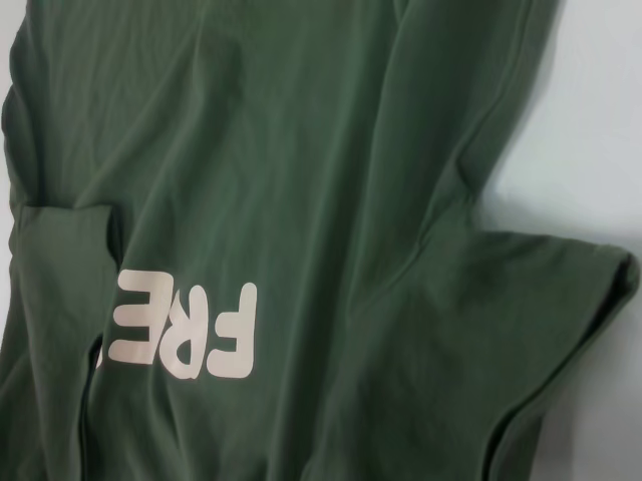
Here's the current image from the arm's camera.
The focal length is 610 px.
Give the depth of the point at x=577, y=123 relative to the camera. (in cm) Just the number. 20.9
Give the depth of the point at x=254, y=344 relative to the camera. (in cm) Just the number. 28.6
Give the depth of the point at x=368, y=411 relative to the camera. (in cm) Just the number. 23.7
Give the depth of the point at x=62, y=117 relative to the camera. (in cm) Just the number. 46.5
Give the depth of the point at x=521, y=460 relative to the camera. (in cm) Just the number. 20.0
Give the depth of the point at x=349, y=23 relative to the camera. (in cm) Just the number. 28.1
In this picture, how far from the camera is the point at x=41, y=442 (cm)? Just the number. 38.0
